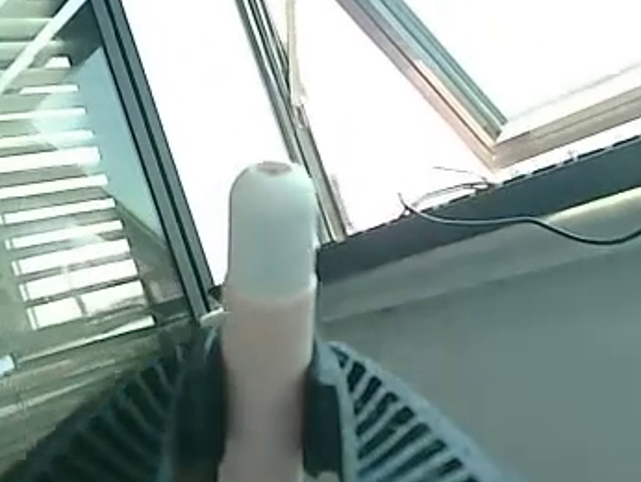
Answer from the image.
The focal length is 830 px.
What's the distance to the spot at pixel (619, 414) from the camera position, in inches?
19.4 in
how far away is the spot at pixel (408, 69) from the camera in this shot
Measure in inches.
33.1 in
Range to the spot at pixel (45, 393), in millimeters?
665 mm
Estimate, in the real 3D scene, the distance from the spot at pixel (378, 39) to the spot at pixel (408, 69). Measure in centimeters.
4.3 cm
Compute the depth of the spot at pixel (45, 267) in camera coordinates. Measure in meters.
0.690 m
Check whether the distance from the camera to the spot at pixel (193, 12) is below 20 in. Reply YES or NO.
NO
